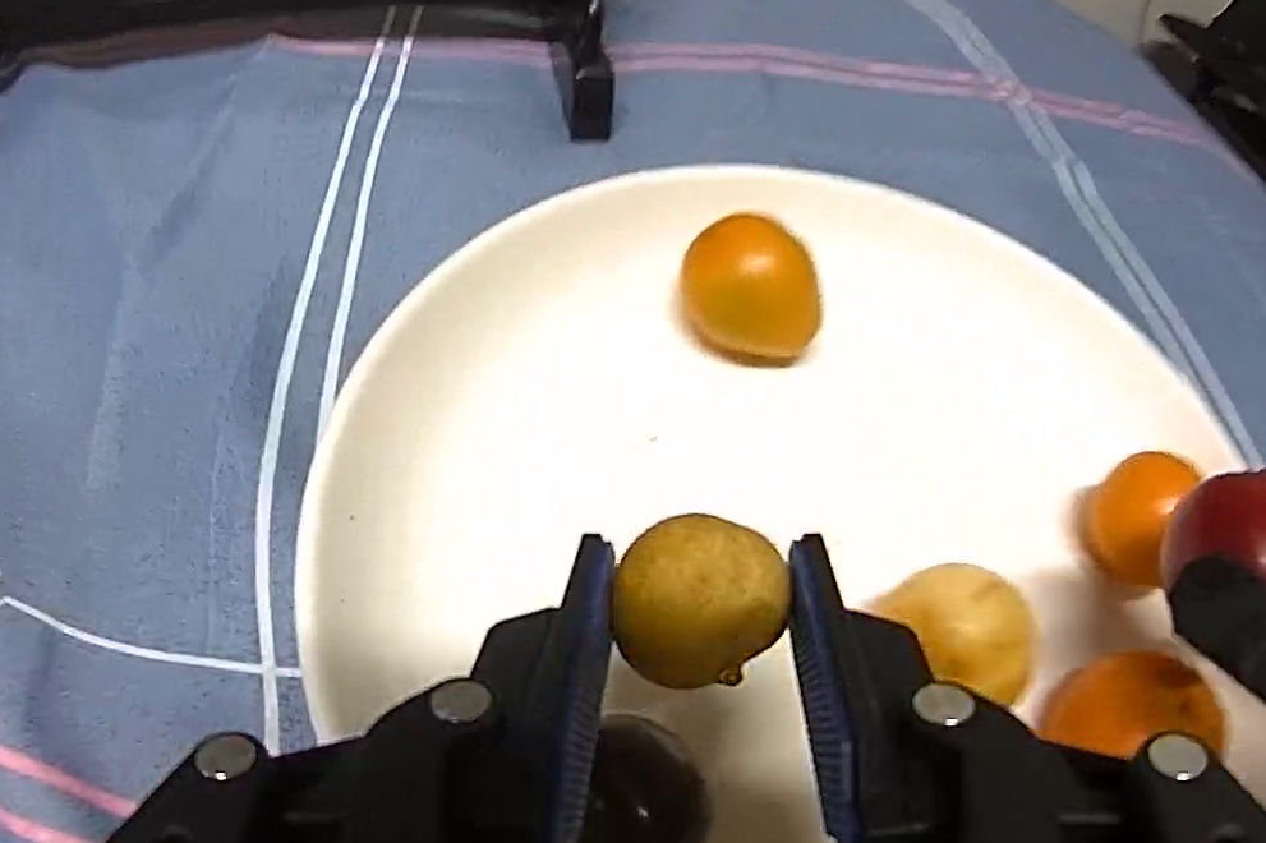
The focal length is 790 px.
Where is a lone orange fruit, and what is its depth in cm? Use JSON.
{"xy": [750, 289], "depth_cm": 20.8}
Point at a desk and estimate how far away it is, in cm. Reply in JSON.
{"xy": [99, 261], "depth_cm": 19.7}
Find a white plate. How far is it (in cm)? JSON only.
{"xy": [443, 363], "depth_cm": 17.6}
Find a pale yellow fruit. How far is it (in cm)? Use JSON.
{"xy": [961, 631], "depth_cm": 14.2}
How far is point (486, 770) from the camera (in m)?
0.070
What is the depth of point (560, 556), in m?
0.172
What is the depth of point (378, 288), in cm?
22.3
